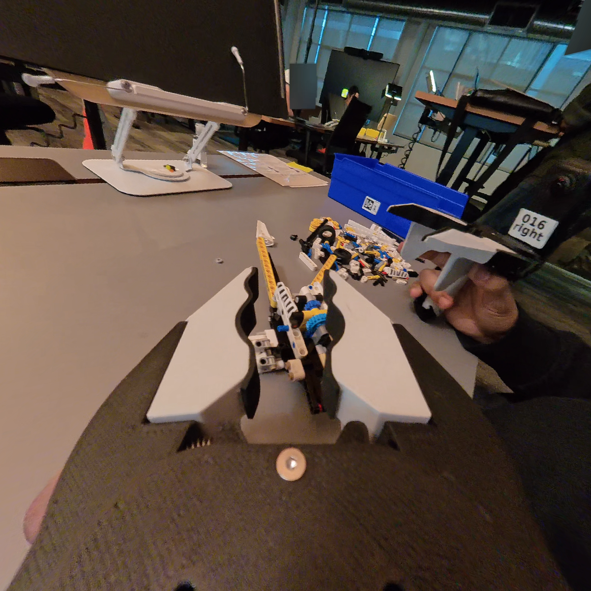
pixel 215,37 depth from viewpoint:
15.2 inches
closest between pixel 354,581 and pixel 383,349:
pixel 354,581
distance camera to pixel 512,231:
11.1 inches
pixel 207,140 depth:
19.2 inches
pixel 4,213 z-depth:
11.1 inches
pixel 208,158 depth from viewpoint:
26.3 inches
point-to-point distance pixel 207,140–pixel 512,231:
20.5 inches
